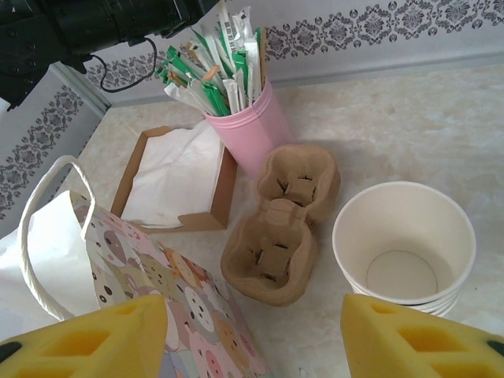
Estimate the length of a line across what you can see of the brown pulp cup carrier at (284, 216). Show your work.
Physical size ≈ 21.3 cm
Endpoints: (254, 298), (310, 146)
Size in pixels = √((310 - 254)² + (298 - 146)²) = 162 px
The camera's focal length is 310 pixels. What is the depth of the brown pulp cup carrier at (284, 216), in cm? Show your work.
Depth = focal length × physical size / size in pixels = 310 × 21.3 / 162 = 40.8 cm
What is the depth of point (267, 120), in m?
0.428
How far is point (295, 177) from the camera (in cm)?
45.8
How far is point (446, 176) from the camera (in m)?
0.413
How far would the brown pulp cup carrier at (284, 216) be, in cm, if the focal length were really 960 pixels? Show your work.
Depth = focal length × physical size / size in pixels = 960 × 21.3 / 162 = 126.2 cm
